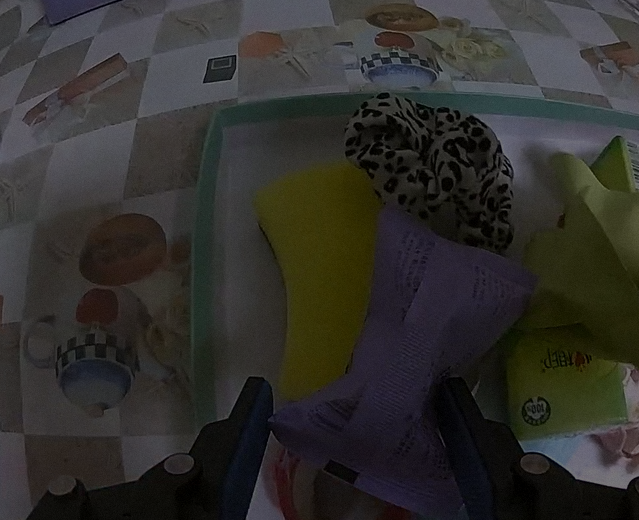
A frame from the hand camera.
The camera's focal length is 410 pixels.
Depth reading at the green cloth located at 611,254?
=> Roughly 9.7 centimeters from the viewpoint.
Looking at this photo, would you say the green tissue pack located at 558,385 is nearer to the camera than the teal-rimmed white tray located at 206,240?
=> Yes
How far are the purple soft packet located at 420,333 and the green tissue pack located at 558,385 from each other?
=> approx 6.7 centimeters
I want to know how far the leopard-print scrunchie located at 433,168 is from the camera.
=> Maybe 13.6 centimeters.
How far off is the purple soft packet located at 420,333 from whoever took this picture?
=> Around 10.2 centimeters.
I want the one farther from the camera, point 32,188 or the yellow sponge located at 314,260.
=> Point 32,188 is farther.
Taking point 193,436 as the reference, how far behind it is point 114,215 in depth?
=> It's 4.3 centimeters farther away.
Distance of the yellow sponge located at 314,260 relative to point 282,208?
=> About 2.6 centimeters.
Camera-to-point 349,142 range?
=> About 14.5 centimeters from the camera.
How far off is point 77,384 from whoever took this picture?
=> The camera is 16.7 centimeters from point 77,384.
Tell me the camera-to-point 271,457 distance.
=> Its depth is about 15.2 centimeters.
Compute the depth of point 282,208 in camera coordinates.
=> Its depth is about 15.8 centimeters.
